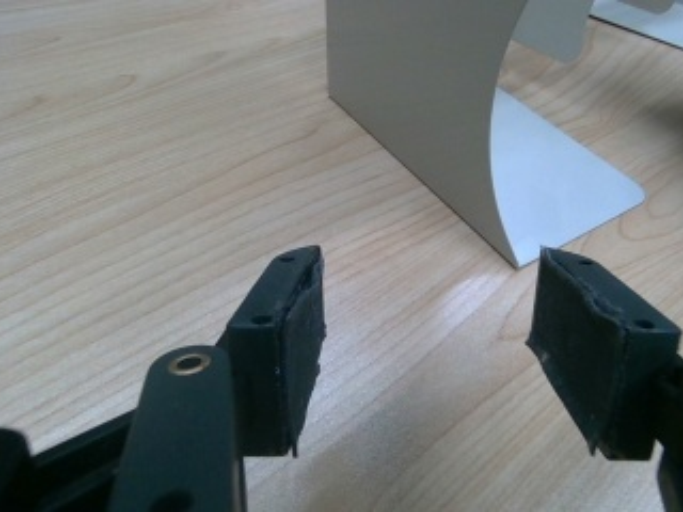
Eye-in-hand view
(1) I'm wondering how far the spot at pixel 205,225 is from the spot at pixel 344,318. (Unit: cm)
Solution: 7 cm
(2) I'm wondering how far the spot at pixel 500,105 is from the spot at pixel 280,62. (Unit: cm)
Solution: 12 cm
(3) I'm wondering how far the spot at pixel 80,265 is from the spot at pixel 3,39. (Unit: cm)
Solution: 19 cm
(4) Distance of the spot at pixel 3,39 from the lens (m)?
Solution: 0.27 m
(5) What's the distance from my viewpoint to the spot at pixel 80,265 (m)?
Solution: 0.16 m
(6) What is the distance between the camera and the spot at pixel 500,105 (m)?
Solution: 0.24 m
